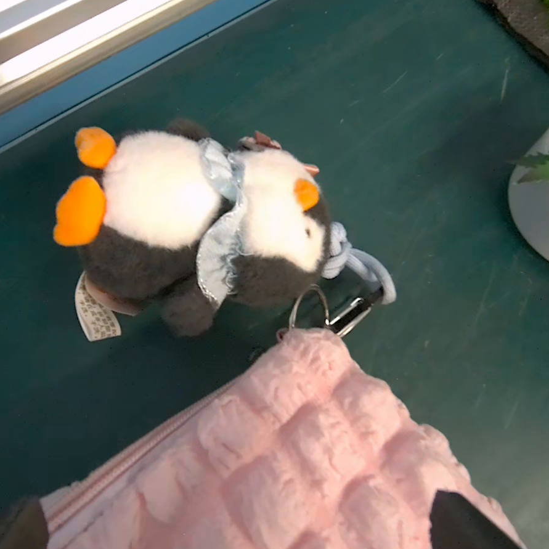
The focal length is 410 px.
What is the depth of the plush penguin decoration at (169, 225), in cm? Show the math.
Actual span ≈ 10.9 cm
Edge pixels: (58, 204), (326, 255)
Span in pixels = √((326 - 58)² + (255 - 204)²) = 273 px
Depth = focal length · actual span / span in pixels = 410 · 10.9 / 273 = 16.4 cm
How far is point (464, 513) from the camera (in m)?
0.080
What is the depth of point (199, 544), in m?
0.128
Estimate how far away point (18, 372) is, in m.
0.196
